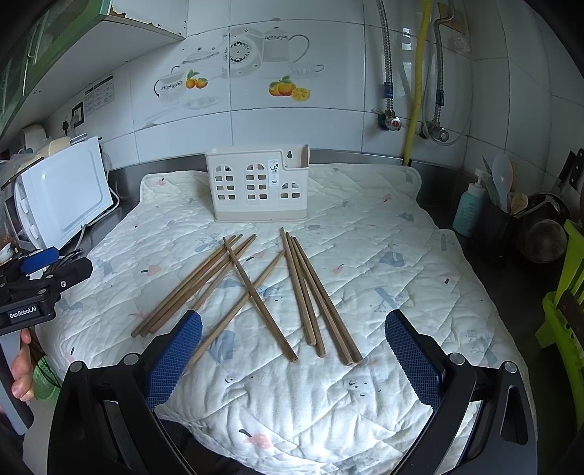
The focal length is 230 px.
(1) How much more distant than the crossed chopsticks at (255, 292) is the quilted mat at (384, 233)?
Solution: Just about 13 centimeters.
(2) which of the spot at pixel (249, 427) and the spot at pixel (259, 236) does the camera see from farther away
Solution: It's the spot at pixel (259, 236).
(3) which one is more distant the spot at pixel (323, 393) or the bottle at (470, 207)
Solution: Farther: the bottle at (470, 207)
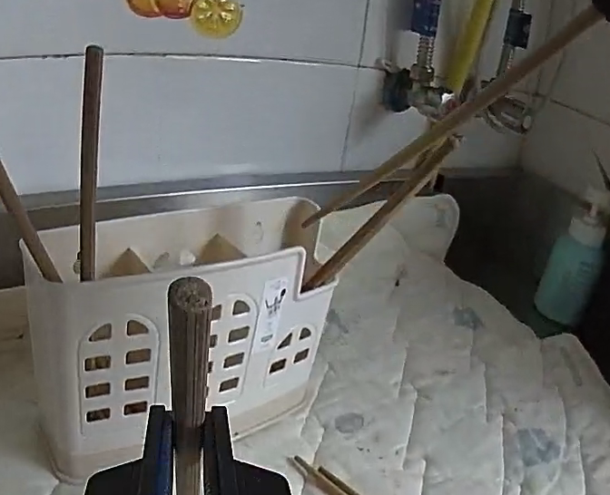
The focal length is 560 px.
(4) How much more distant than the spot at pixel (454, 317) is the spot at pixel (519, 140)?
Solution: Just about 16 centimeters.
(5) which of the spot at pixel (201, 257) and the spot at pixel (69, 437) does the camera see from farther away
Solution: It's the spot at pixel (201, 257).
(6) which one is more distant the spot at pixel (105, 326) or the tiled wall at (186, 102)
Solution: Farther: the tiled wall at (186, 102)
